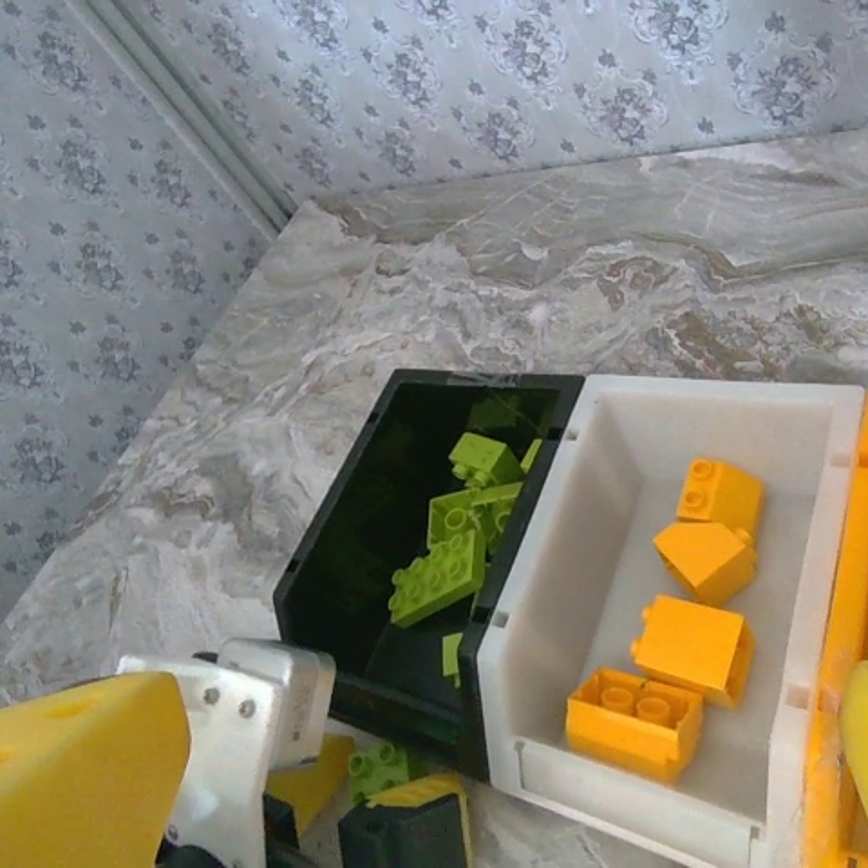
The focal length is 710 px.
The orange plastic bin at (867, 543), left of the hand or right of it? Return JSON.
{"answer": "right"}

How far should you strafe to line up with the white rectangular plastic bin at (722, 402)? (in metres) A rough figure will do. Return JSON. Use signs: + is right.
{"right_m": 0.09}

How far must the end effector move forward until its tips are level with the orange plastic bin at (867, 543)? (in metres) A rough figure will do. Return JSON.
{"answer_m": 0.13}

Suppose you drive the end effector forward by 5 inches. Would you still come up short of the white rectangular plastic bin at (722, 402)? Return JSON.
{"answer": true}

